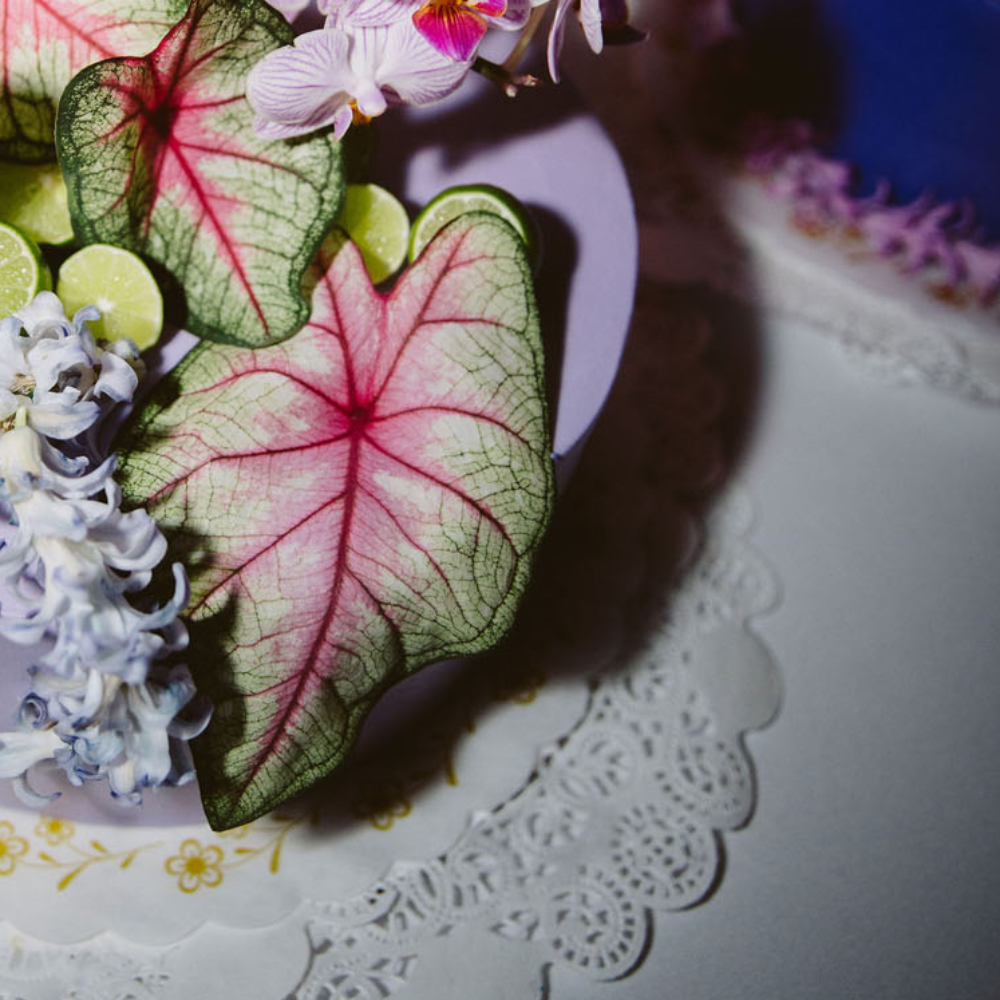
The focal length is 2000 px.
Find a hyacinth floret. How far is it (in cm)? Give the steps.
Pixel: (68, 560)
Edge pixels: (20, 315), (122, 801)
Size in pixels = sqrt((122 - 20)**2 + (801 - 315)**2) = 497 px
Real size ~ 11.1 cm
Distance = focal length * real size / size in pixels = 2000 * 11.1 / 497 = 44.7 cm
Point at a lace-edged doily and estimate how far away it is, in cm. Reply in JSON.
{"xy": [216, 977], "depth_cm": 52.8}
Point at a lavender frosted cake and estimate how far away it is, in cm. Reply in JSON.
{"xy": [143, 366], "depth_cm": 51.2}
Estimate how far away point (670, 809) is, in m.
0.57
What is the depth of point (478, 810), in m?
0.56
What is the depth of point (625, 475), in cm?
64.0
